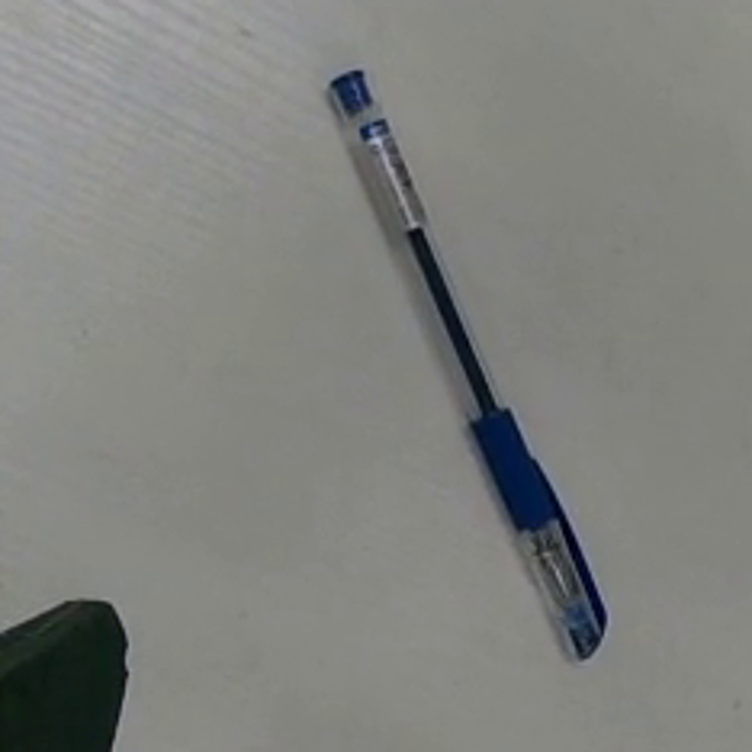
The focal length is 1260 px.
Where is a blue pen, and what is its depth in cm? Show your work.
Pixel: (547, 541)
Opposite edges: (343, 75), (596, 651)
Apparent size = √((596 − 343)² + (651 − 75)²) = 629 px
True size ≈ 14.8 cm
Depth = focal length × true size / apparent size = 1260 × 14.8 / 629 = 29.6 cm
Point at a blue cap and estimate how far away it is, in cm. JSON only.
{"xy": [348, 91], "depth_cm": 27.7}
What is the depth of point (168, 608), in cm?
27.5
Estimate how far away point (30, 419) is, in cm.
26.0
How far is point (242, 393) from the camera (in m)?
0.279
